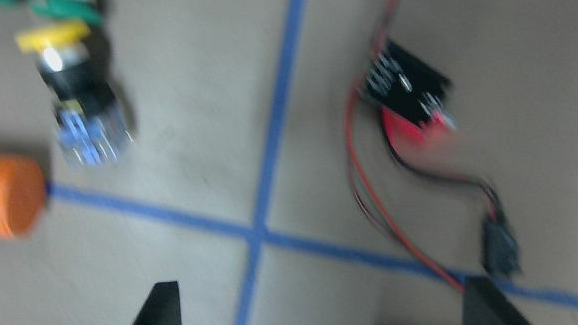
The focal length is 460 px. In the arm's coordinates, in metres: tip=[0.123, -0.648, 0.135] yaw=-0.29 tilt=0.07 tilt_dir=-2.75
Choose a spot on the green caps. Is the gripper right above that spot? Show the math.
Green caps: pixel (59, 2)
Going straight down, the gripper lands at: (312, 174)
Offset right in the image ≈ -0.154 m
Offset up in the image ≈ 0.114 m
Image right, in the arm's axes = (cos(yaw), sin(yaw)) = (cos(-0.29), sin(-0.29)) = (0.958, -0.286)
Image up, in the arm's axes = (-sin(yaw), cos(yaw)) = (0.286, 0.958)
Move = offset right * image right + offset up * image up = -0.154 * (0.958, -0.286) + 0.114 * (0.286, 0.958) = (-0.115, 0.153) m
New position = tip + move = (0.123, -0.648) + (-0.115, 0.153) = (0.008, -0.495) m
Distance to move = sqrt((-0.115)^2 + 0.153^2) = 0.191 m
Lined up (within 0.02 m)? 0.191 >= 0.02, so no
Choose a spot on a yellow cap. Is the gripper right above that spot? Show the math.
Yellow cap: pixel (53, 39)
Going straight down, the gripper lands at: (312, 174)
Offset right in the image ≈ -0.156 m
Offset up in the image ≈ 0.091 m
Image right, in the arm's axes = (cos(yaw), sin(yaw)) = (cos(-0.29), sin(-0.29)) = (0.958, -0.286)
Image up, in the arm's axes = (-sin(yaw), cos(yaw)) = (0.286, 0.958)
Move = offset right * image right + offset up * image up = -0.156 * (0.958, -0.286) + 0.091 * (0.286, 0.958) = (-0.123, 0.132) m
New position = tip + move = (0.123, -0.648) + (-0.123, 0.132) = (0.000, -0.516) m
Distance to move = sqrt((-0.123)^2 + 0.132^2) = 0.180 m
Lined up (within 0.02 m)? 0.180 >= 0.02, so no
